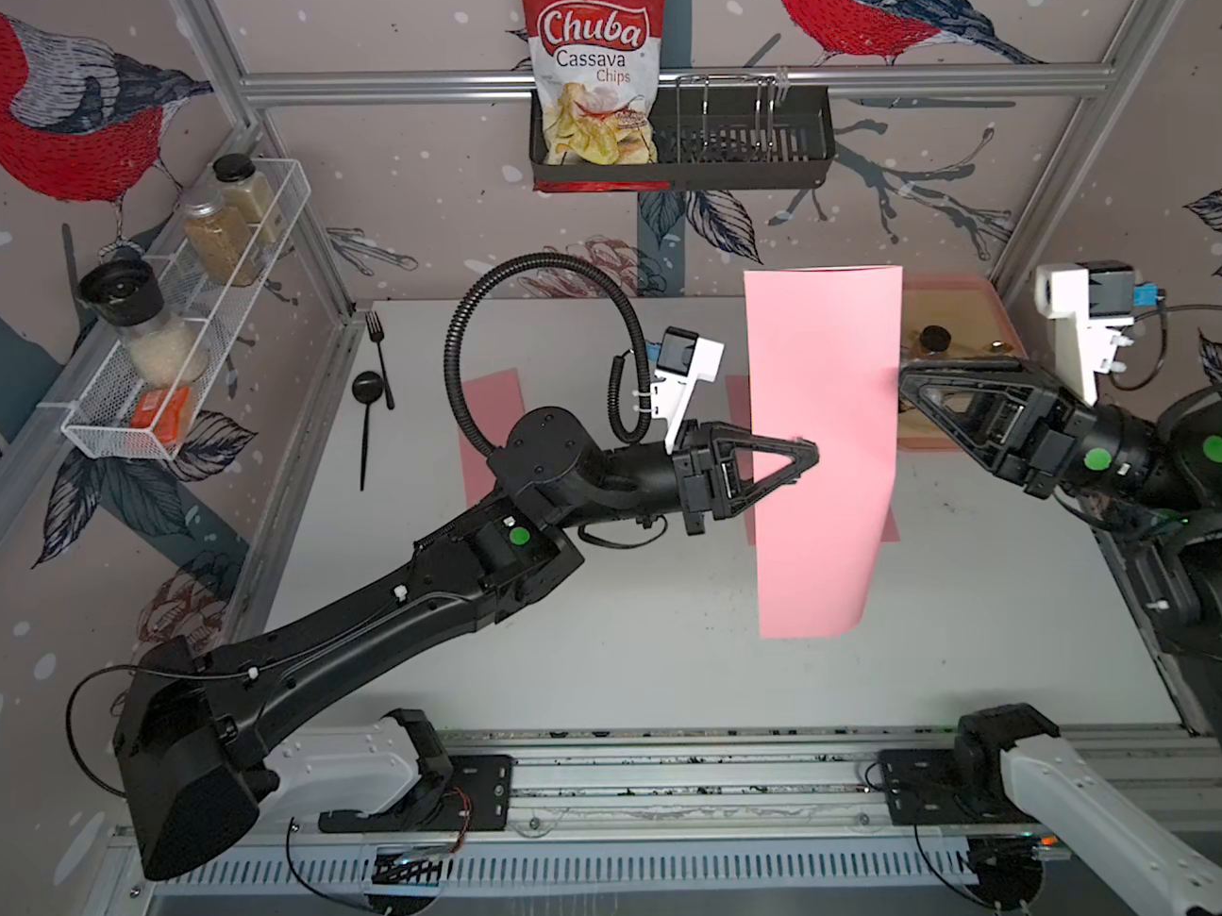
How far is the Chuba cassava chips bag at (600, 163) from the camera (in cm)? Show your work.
Actual size ≈ 14.4 cm
Opposite edges: (545, 163), (656, 163)
Apparent size = 656 - 545 = 111 px
Focal length ≈ 690 px
Depth = focal length · actual size / apparent size = 690 · 14.4 / 111 = 89.5 cm
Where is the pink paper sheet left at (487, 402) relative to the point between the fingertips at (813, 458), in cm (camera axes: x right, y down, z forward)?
-37.4, -0.4, 58.2
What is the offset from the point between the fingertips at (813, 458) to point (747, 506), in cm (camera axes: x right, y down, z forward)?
-5.1, 3.6, -0.4
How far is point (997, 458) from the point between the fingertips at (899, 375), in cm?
8.0
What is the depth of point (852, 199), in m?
1.156
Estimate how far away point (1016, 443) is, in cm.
43.7
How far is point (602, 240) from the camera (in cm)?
120.4
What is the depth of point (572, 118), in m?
0.867
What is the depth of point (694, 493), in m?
0.489
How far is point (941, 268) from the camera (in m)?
1.229
